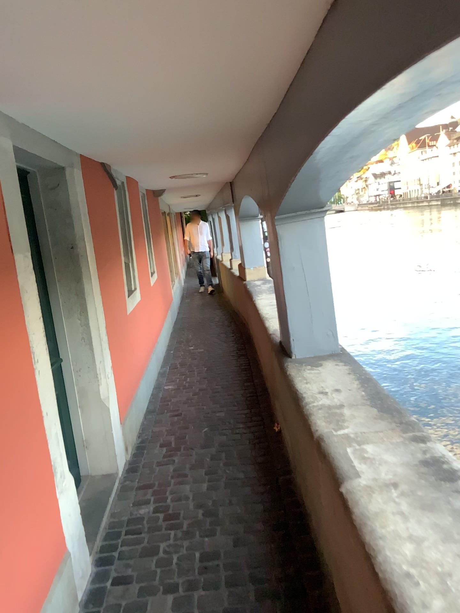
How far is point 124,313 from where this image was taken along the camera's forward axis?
4.10m

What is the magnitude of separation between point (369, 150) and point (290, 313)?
55.2 inches

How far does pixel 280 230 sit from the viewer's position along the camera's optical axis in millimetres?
3041

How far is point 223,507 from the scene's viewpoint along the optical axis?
270cm

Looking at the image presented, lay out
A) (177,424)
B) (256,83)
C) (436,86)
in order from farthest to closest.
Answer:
(177,424)
(256,83)
(436,86)

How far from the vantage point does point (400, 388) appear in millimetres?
2365

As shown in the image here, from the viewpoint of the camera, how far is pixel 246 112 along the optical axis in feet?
7.34

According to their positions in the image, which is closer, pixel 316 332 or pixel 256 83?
pixel 256 83

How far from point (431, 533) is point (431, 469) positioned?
0.35 metres

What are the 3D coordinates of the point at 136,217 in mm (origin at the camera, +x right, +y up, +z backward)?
(-877, 778, -4828)

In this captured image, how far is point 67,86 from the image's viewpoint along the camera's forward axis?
1615 millimetres

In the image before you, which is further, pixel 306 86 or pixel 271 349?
pixel 271 349

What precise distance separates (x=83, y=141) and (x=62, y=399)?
1.33 metres

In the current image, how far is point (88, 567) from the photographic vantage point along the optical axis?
2.25m

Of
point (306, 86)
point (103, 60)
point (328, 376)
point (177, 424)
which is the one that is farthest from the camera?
point (177, 424)

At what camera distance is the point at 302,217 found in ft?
9.64

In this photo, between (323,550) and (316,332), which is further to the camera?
(316,332)

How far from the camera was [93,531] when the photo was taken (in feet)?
8.40

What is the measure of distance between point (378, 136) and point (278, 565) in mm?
1777

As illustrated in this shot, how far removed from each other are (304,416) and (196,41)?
156cm

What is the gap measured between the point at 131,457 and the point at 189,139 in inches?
82.6

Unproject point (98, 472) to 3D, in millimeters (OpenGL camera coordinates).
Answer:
(-801, -1054, -3115)

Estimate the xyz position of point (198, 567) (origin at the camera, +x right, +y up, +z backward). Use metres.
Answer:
(-0.13, -1.18, -2.24)
